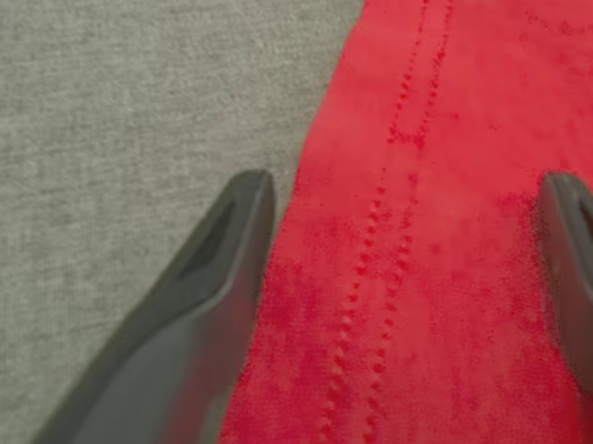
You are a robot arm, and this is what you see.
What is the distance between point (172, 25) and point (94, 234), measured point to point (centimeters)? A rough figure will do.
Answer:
5 cm
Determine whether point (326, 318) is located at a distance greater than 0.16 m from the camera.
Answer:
no
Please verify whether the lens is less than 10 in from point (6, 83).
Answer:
yes
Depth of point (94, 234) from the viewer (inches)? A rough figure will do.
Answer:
4 in
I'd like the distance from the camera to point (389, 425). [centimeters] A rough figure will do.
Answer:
9 cm
